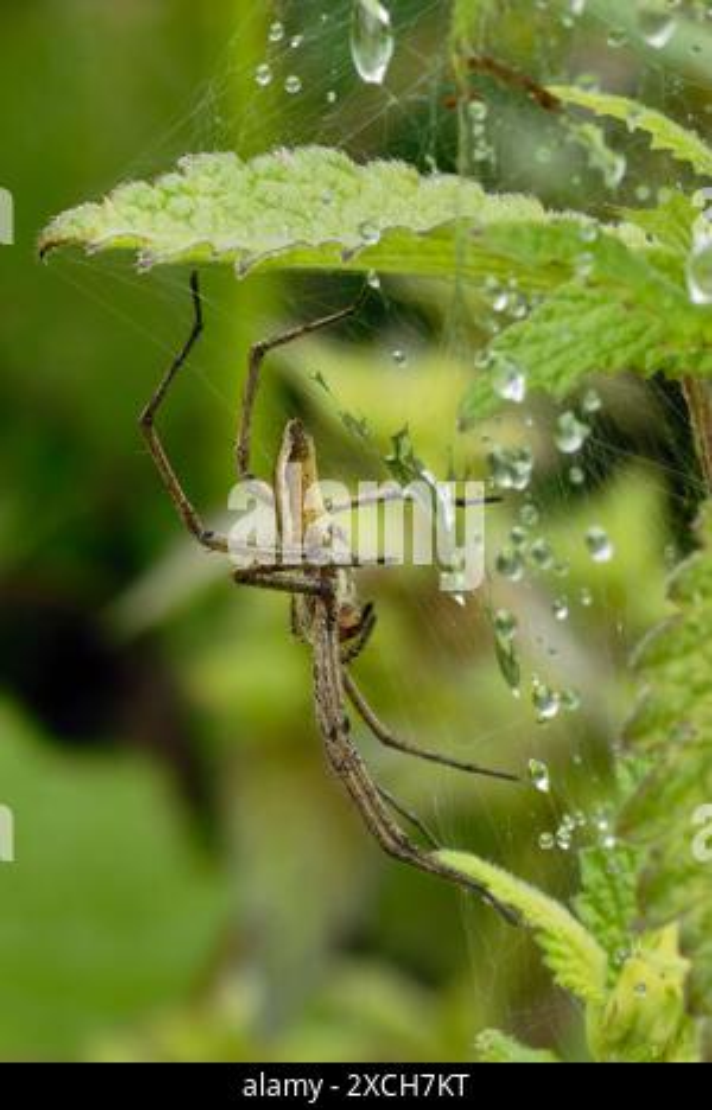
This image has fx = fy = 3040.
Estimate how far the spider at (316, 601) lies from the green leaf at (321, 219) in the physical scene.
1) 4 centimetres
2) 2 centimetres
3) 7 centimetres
1
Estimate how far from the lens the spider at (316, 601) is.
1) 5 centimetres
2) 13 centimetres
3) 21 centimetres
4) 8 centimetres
3
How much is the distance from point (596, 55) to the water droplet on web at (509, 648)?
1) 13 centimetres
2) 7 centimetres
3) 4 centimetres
3
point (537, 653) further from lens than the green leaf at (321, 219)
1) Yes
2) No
1
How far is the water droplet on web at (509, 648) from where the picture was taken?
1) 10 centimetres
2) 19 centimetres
2
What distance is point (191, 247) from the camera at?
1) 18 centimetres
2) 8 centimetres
1
